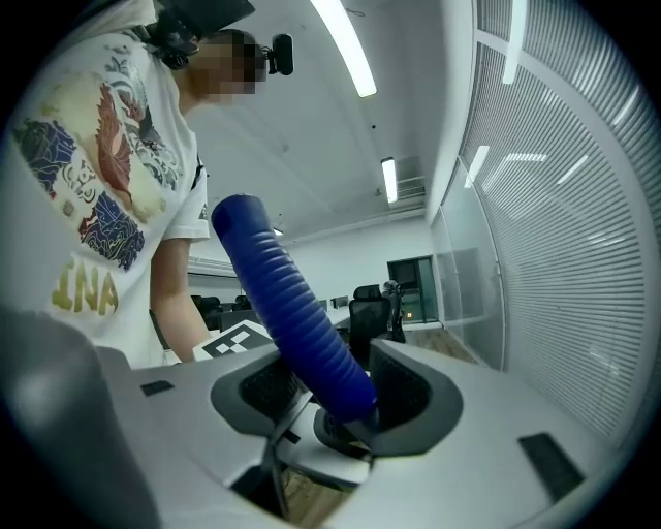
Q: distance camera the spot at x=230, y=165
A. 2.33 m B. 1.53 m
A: A. 2.33 m
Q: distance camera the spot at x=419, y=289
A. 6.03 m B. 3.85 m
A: B. 3.85 m
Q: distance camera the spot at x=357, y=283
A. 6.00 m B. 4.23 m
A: B. 4.23 m
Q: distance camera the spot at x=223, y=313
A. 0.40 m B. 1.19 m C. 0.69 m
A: B. 1.19 m
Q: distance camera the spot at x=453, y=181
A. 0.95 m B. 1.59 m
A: B. 1.59 m
